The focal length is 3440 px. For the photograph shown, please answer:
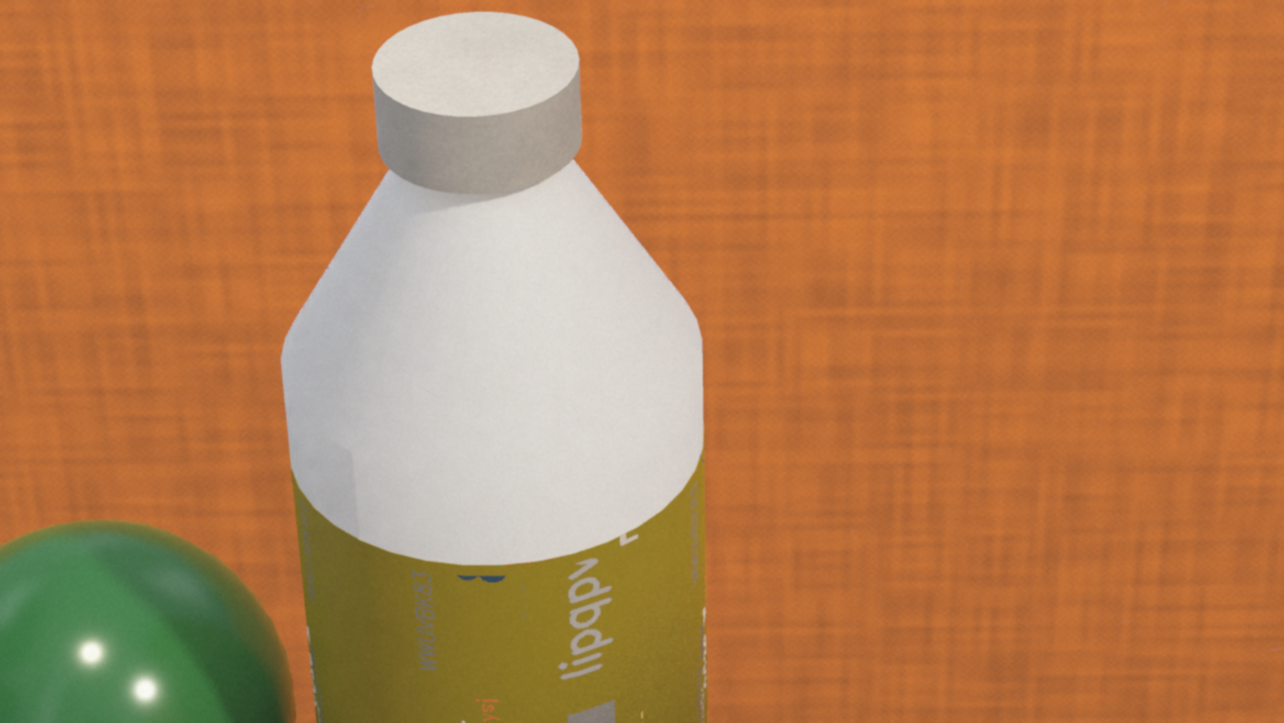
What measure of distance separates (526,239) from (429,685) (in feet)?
0.243

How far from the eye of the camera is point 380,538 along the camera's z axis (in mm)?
513

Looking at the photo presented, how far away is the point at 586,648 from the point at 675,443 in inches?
1.36

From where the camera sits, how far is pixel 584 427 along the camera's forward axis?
503 mm

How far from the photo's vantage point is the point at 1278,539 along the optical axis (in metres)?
0.947

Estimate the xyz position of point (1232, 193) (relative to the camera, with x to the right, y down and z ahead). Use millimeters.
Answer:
(151, -43, 882)

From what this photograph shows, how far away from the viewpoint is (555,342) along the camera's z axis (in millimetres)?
501

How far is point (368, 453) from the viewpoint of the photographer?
50.5cm

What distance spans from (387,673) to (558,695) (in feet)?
0.087

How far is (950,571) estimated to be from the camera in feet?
3.132

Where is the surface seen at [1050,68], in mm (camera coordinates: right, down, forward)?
(102, -73, 862)

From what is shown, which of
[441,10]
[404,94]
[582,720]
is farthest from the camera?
[441,10]

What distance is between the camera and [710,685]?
0.979 m

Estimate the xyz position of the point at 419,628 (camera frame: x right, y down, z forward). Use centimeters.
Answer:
(-3.4, 4.0, 52.0)

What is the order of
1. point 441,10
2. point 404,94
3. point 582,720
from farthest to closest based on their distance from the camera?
point 441,10, point 582,720, point 404,94

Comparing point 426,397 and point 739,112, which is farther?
point 739,112

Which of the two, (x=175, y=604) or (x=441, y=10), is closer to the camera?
(x=175, y=604)

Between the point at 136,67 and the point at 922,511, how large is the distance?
24.7 cm

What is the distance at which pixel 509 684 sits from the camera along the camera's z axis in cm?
52.3

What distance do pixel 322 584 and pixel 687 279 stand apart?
0.378m

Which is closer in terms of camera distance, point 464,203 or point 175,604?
point 464,203

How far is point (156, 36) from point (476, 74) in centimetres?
37.9

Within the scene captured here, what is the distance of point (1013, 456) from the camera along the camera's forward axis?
93.2 cm
